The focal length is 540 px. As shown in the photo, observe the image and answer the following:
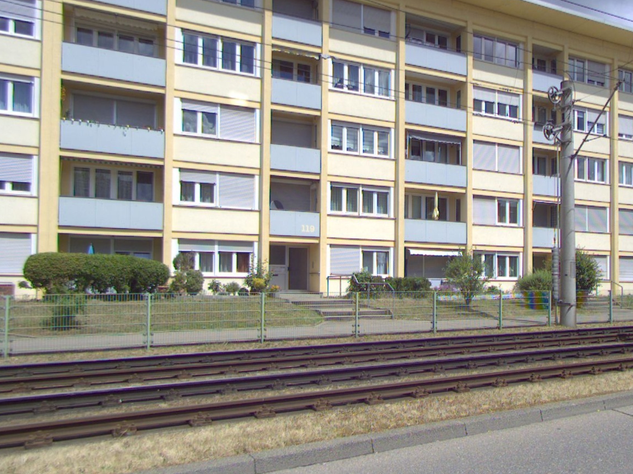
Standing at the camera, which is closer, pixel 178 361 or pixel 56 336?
pixel 178 361

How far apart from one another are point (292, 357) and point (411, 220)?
51.6 feet

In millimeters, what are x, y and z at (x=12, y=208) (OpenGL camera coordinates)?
(-10302, 903, -19517)

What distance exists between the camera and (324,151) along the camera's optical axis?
23.3m

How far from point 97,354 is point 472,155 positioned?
20.6 m

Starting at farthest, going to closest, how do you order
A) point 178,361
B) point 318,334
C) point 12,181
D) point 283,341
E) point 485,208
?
point 485,208 > point 12,181 > point 318,334 > point 283,341 > point 178,361

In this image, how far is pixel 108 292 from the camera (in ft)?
60.5

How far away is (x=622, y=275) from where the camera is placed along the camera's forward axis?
29.4 m

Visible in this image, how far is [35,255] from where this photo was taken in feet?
57.5

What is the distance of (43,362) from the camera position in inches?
376

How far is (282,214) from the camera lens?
2249 centimetres

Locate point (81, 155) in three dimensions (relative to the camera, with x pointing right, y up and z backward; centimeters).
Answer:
(-870, 291, -2126)

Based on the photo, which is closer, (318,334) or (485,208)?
(318,334)

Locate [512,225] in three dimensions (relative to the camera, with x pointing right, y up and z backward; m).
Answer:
(10.00, 0.60, -26.84)

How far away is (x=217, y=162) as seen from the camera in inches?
867

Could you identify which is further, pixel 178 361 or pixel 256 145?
pixel 256 145

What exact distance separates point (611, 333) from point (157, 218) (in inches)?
625

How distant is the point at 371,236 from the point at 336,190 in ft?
8.19

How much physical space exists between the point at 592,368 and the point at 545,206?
21951mm

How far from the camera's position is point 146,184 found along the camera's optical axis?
22.0m

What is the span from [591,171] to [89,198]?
991 inches

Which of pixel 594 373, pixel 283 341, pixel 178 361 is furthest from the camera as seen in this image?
pixel 283 341

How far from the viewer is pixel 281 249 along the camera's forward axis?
77.7ft
